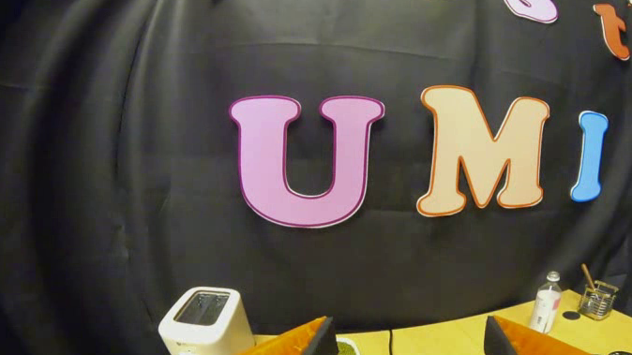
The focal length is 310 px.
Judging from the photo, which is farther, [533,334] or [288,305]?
[288,305]

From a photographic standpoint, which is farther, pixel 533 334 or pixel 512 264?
pixel 512 264

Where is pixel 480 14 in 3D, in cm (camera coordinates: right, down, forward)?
(34.5, -44.8, 52.6)

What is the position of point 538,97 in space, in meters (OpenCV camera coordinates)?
(0.505, -0.227, 0.537)

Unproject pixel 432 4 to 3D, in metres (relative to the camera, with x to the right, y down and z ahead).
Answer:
(0.224, -0.450, 0.533)

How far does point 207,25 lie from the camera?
580 mm

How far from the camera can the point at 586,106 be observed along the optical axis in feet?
1.77

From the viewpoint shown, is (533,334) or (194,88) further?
(194,88)

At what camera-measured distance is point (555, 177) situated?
56.2 centimetres

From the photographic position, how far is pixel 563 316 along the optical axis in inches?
19.56

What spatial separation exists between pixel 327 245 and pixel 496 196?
38.8cm

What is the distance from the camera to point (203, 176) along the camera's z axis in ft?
1.95

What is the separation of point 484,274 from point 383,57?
0.61 meters

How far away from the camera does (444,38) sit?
0.53 m

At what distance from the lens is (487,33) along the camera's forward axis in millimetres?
528

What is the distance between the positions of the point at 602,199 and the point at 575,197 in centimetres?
15.1

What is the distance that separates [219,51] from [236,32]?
0.189 feet

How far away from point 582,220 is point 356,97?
737 millimetres

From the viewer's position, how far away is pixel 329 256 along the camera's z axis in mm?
596

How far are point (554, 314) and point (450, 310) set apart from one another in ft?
0.86

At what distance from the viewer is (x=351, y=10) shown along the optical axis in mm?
548
